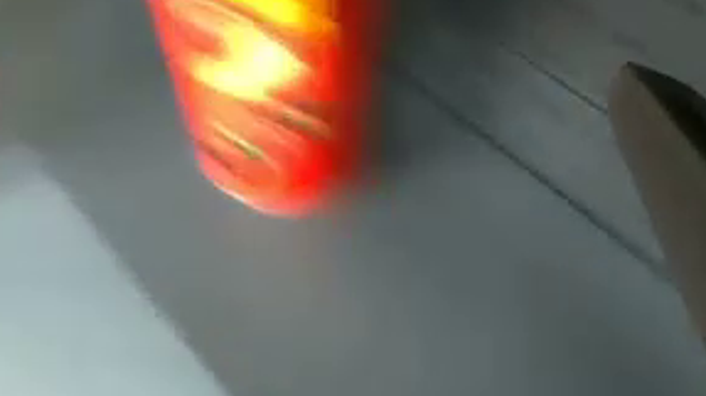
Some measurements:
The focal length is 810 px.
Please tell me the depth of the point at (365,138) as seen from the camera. It's about 381mm away.
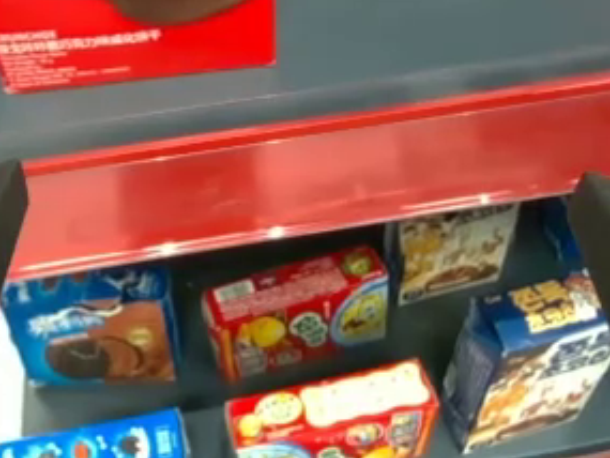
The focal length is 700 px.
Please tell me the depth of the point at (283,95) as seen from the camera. It's about 232mm away.
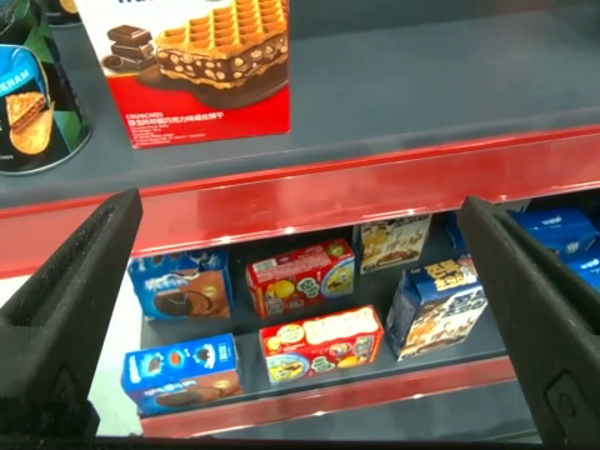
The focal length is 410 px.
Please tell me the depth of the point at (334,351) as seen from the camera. It's about 515mm away.
